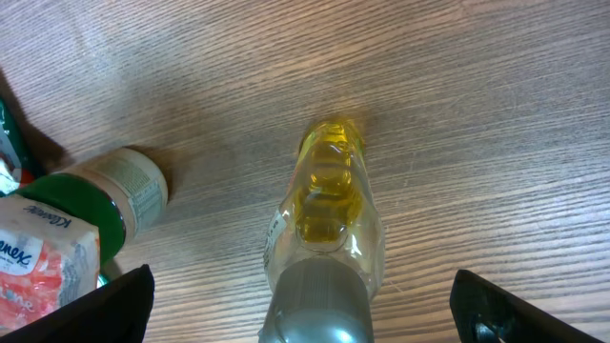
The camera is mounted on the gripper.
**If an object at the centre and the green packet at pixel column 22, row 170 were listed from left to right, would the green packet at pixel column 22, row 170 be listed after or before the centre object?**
before

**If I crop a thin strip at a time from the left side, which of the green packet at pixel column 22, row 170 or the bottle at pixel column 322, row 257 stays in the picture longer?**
the bottle

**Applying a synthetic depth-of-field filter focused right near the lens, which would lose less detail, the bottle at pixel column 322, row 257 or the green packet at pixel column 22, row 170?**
the bottle

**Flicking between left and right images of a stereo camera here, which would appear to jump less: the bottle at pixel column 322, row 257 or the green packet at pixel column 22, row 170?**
the green packet

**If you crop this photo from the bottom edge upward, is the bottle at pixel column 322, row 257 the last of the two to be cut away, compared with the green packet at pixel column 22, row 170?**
no

